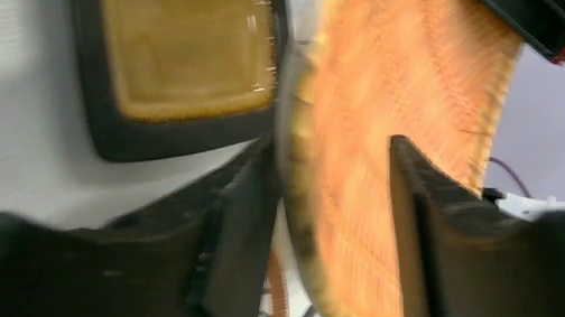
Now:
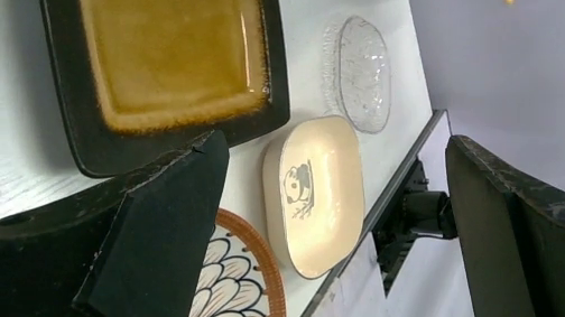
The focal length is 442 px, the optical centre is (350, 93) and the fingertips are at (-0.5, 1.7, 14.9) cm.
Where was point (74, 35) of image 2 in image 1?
[96, 22]
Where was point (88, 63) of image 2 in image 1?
[107, 51]
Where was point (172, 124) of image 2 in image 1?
[184, 116]
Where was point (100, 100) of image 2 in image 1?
[117, 89]
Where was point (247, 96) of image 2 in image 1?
[256, 95]
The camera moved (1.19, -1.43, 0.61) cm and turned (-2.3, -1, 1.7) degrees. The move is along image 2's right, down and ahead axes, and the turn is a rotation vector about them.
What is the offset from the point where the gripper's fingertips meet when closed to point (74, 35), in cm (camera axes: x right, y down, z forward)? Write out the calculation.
Match in image 1: (96, 22)
Lens distortion: small
Without the rotation = (96, 22) rotated by (2.3, 1, -1.7) degrees = (102, 12)
Shift in x = 102 − 74 = 28 px
Pixels from centre = 102 − 350 = -248 px
Depth = (focal length × move right − pixels from centre × move ahead) / shift = (442 × 1.19 − (-248) × 0.61) / 28 = (525.98 − (-151.28)) / 28 = 677.26 / 28 = 24.2 cm
Right of the camera ≈ -15.3 cm
Down from the camera ≈ -3.3 cm
Offset = (right, down, depth) − fingertips = (-15.3, -3.3, 24.2) − (-0.5, 1.7, 14.9) = (-14.8, -5.0, 9.3) cm
Between the fingers? no
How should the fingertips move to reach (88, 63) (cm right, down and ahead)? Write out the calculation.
Match in image 1: (107, 51)
Lens distortion: small
Without the rotation = (107, 51) rotated by (2.3, 1, -1.7) degrees = (115, 41)
Shift in x = 115 − 88 = 27 px
Pixels from centre = 115 − 350 = -235 px
Depth = (focal length × move right − pixels from centre × move ahead) / shift = (442 × 1.19 − (-235) × 0.61) / 27 = (525.98 − (-143.35)) / 27 = 669.33 / 27 = 24.8 cm
Right of the camera ≈ -14.9 cm
Down from the camera ≈ -1.7 cm
Offset = (right, down, depth) − fingertips = (-14.9, -1.7, 24.8) − (-0.5, 1.7, 14.9) = (-14.4, -3.4, 9.9) cm
Between the fingers? no
